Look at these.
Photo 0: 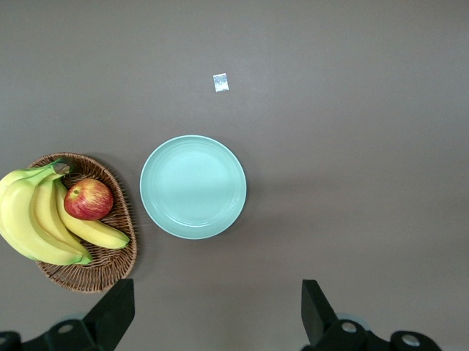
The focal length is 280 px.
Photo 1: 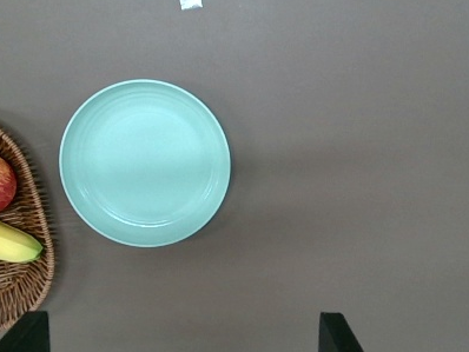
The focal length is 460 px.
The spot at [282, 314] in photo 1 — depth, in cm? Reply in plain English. The camera is separated from the spot at [282, 314] in photo 1 by 59.9 cm.
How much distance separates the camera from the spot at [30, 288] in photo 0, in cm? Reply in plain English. Seen from the camera, the spot at [30, 288] in photo 0 lies at a depth of 59.4 cm.
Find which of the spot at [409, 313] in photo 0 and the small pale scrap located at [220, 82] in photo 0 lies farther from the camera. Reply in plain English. Seen from the camera, of the spot at [409, 313] in photo 0 and the small pale scrap located at [220, 82] in photo 0 the further one is the spot at [409, 313] in photo 0.
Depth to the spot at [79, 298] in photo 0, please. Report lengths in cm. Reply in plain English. From where the picture was taken, the spot at [79, 298] in photo 0 is about 59.7 cm away.
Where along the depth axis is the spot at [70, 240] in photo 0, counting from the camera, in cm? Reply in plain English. From where the picture was taken, the spot at [70, 240] in photo 0 is about 50.9 cm away.
